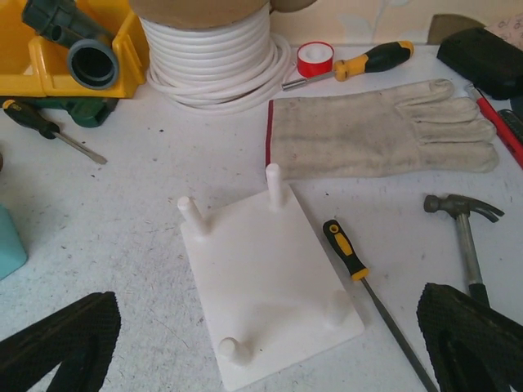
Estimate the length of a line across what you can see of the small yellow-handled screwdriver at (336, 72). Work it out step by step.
True size ≈ 18.1 cm
Edge pixels: (284, 90), (414, 47)
Size in pixels = √((414 - 284)² + (90 - 47)²) = 137 px
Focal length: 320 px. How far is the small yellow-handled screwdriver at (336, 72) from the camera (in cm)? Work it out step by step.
Depth = focal length · true size / size in pixels = 320 · 18.1 / 137 = 42.3 cm
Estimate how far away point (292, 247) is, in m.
0.301
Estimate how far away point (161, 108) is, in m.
0.437
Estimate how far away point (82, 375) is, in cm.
8.1
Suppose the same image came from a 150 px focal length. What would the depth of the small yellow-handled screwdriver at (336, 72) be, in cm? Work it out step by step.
Depth = focal length · true size / size in pixels = 150 · 18.1 / 137 = 19.8 cm
